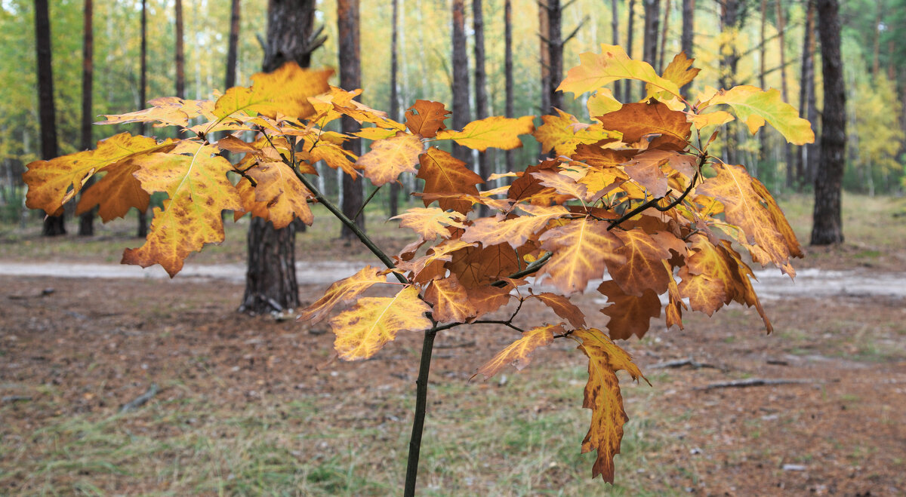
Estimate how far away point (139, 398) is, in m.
3.30
